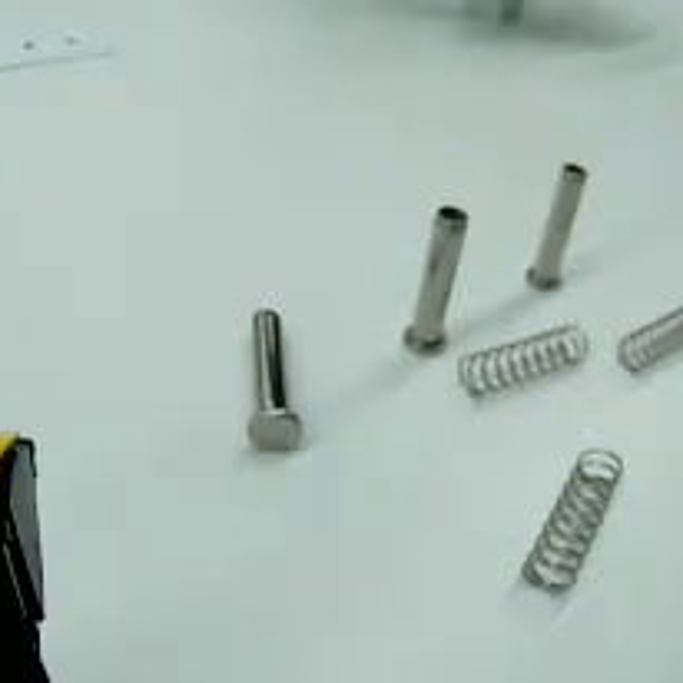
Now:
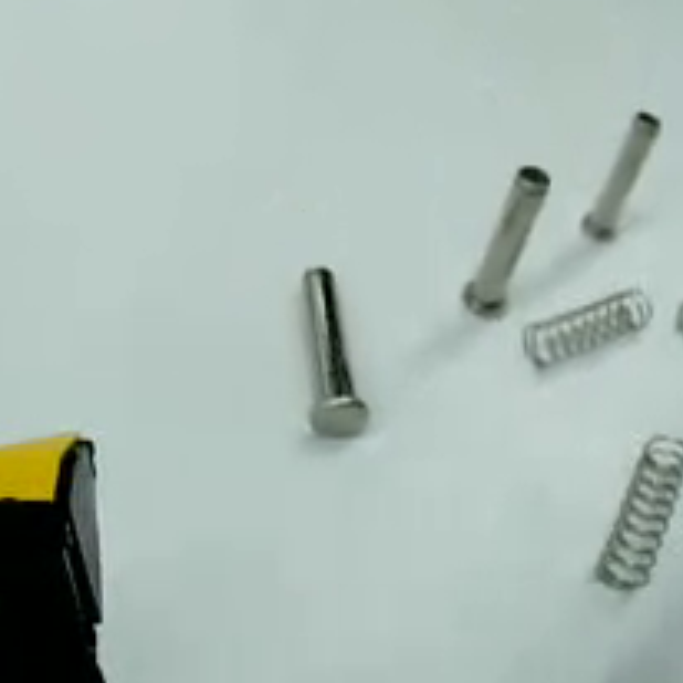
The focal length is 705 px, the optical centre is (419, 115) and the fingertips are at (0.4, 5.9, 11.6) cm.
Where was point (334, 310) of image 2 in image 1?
[279, 346]
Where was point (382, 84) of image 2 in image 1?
[339, 165]
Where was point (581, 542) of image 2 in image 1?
[511, 548]
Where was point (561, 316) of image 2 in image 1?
[497, 349]
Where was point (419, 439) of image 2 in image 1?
[356, 459]
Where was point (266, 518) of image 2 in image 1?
[203, 520]
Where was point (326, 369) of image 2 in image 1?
[267, 393]
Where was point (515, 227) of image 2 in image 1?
[443, 265]
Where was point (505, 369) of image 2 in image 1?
[442, 398]
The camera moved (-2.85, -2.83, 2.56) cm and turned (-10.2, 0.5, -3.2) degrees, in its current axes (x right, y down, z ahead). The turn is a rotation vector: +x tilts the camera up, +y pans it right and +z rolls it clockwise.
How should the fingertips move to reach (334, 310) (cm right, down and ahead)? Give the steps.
In image 1: (279, 346)
Lens distortion: large, but it mostly cancels out here
Without the rotation = (279, 346) rotated by (10.2, -0.5, 3.2) degrees = (269, 206)
Parallax in y = 206 − 310 = -104 px
Pixels from centre = 206 − 115 = 91 px
Depth = (focal length × move down − pixels from centre × move ahead) ÷ parallax = (705 × (-2.83) − 91 × 2.56) ÷ (-104) = (-1995.15 − 232.96) ÷ (-104) = -2228.11 ÷ (-104) = 21.4 cm
Right of the camera ≈ -2.7 cm
Down from the camera ≈ 6.1 cm
Offset = (right, down, depth) − fingertips = (-2.7, 6.1, 21.4) − (0.4, 5.9, 11.6) = (-3.1, 0.2, 9.8) cm
Would closing now pinch that exact spot? no
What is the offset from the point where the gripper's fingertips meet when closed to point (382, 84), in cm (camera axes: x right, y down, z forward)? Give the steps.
In image 1: (339, 165)
Lens distortion: small
Without the rotation = (339, 165) rotated by (10.2, -0.5, 3.2) degrees = (333, 34)
Parallax in y = 34 − 84 = -50 px
Pixels from centre = 34 − 115 = -81 px
Depth = (focal length × move down − pixels from centre × move ahead) ÷ parallax = (705 × (-2.83) − (-81) × 2.56) ÷ (-50) = (-1995.15 − (-207.36)) ÷ (-50) = -1787.79 ÷ (-50) = 35.8 cm
Right of the camera = (x − centre x) × depth ÷ focal length = (382 − 419) × 35.8 ÷ 705 = -1.9 cm
Down from the camera = (y − centre y) × depth ÷ focal length = (84 − 115) × 35.8 ÷ 705 = -1.6 cm
Offset = (right, down, depth) − fingertips = (-1.9, -1.6, 35.8) − (0.4, 5.9, 11.6) = (-2.3, -7.5, 24.2) cm
Would closing now pinch that exact spot? no
